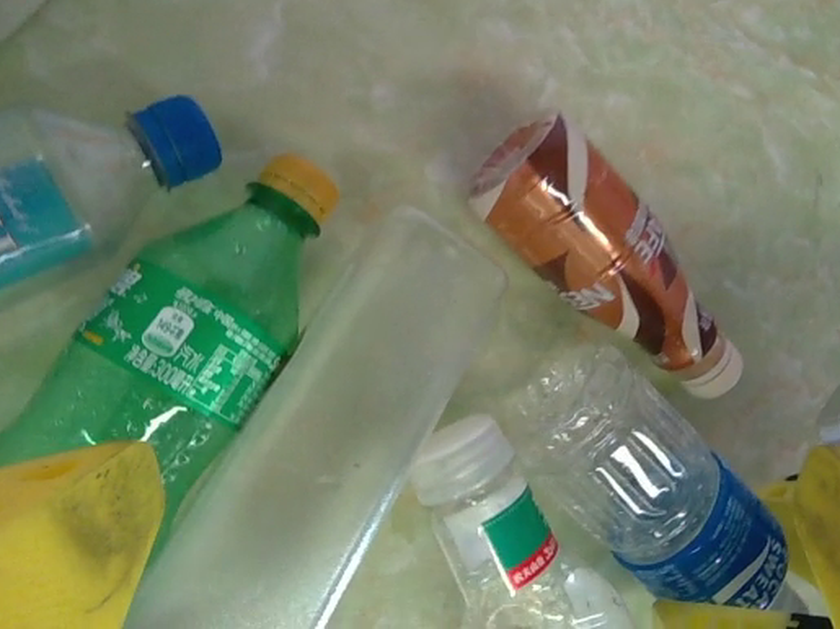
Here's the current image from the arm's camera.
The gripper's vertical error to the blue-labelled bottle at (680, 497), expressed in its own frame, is 14 cm down.
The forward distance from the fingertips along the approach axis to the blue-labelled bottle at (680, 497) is 10 cm.
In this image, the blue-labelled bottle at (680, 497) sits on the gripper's right.
